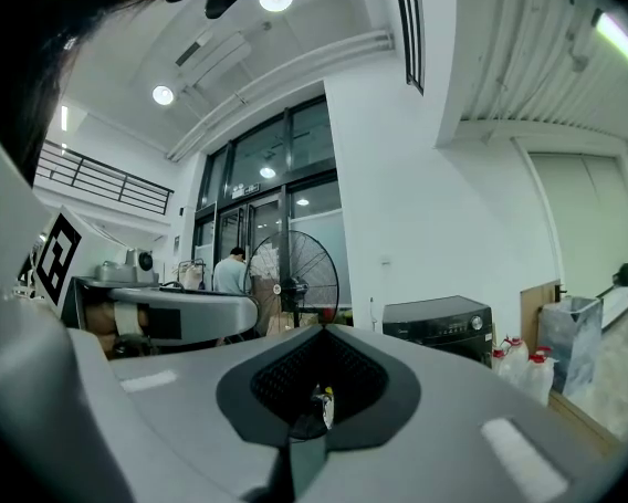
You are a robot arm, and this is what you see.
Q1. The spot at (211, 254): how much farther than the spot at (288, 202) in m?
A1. About 0.56 m.

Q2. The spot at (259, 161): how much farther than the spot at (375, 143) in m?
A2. About 1.41 m.

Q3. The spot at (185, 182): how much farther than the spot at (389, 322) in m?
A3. About 2.87 m.

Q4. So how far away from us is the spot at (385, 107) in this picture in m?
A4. About 1.70 m.

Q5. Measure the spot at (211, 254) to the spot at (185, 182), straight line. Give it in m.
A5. About 2.39 m.

